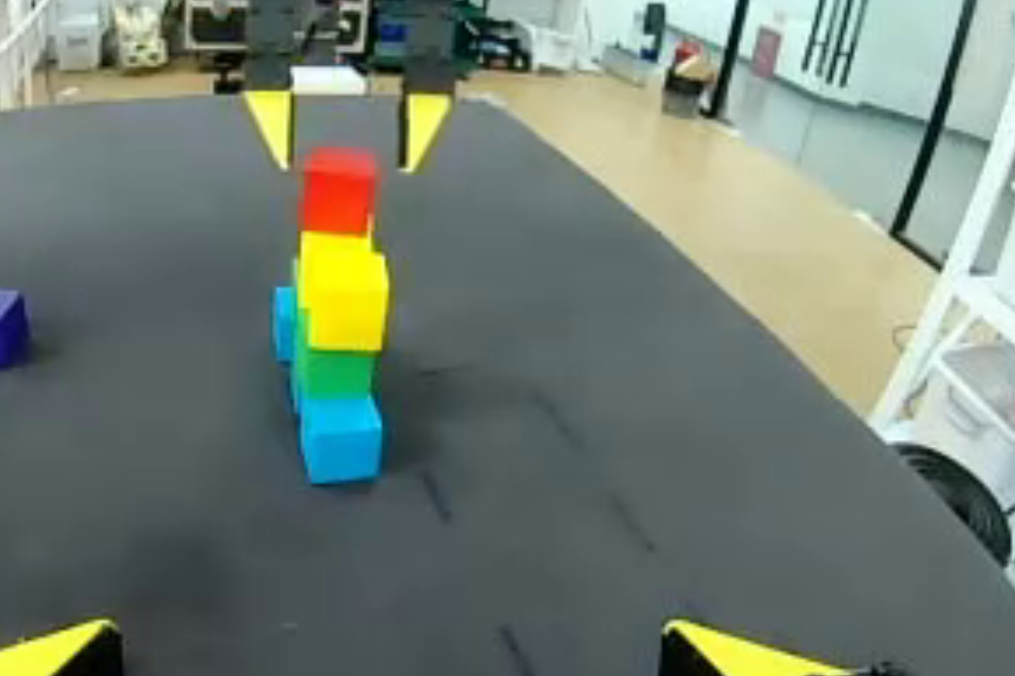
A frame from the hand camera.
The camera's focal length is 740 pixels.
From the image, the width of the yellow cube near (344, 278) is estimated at 4 cm.
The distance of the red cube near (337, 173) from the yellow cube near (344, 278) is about 5 cm.
